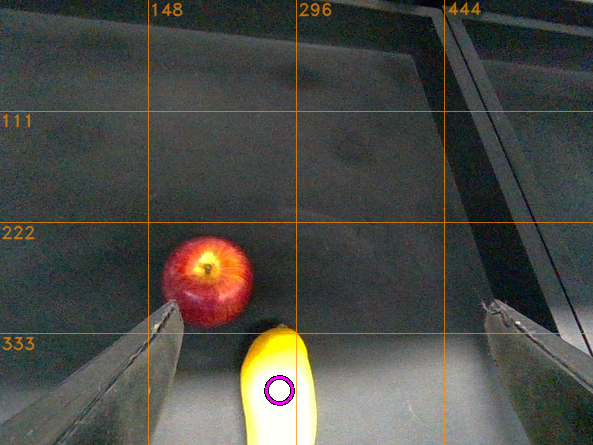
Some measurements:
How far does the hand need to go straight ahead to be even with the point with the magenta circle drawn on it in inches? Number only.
4.2

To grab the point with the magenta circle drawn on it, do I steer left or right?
left

